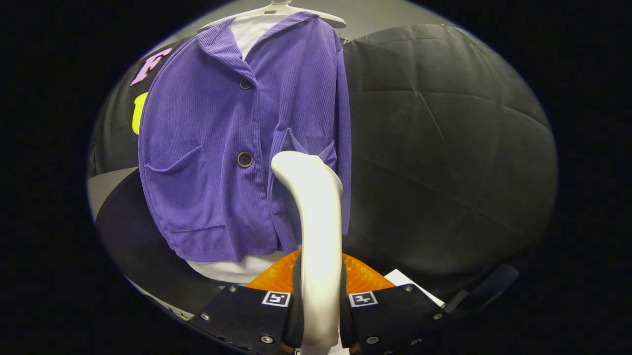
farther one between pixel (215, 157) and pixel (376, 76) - Pixel (376, 76).
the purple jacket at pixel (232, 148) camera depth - 0.20 m.
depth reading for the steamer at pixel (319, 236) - 0.12 m.
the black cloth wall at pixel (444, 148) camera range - 0.40 m.
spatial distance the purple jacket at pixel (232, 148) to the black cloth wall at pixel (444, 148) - 0.57 m.
